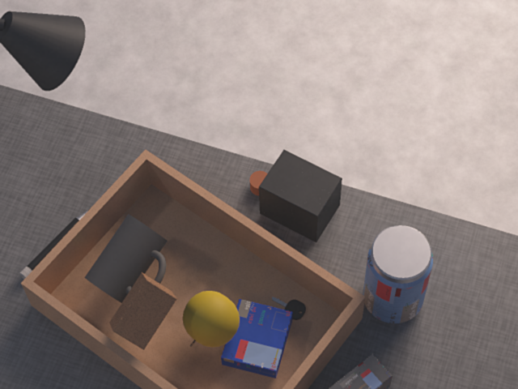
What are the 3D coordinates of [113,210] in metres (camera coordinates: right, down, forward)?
(-0.206, 0.022, 1.709)

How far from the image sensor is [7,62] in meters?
2.714

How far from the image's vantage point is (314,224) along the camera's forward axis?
1.677m

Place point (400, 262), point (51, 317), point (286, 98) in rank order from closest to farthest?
1. point (400, 262)
2. point (51, 317)
3. point (286, 98)

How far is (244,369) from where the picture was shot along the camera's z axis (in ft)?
5.319

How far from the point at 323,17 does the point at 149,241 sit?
1264mm

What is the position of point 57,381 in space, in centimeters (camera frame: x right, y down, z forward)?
(-27.3, 25.2, 162.8)

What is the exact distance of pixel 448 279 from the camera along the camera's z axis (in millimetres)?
1689

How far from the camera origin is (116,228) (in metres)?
1.735

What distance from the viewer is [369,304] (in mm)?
1644

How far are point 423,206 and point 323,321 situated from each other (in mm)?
908

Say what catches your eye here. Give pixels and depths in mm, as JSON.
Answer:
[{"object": "key", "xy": [293, 307], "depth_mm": 1667}]

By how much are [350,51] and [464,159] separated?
1.206 ft

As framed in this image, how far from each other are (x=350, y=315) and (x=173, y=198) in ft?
1.095

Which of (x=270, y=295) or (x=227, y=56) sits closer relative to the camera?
(x=270, y=295)

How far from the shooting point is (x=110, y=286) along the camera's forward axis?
1611 mm

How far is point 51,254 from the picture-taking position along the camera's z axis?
1.636m

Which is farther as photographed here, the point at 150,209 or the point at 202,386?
the point at 150,209
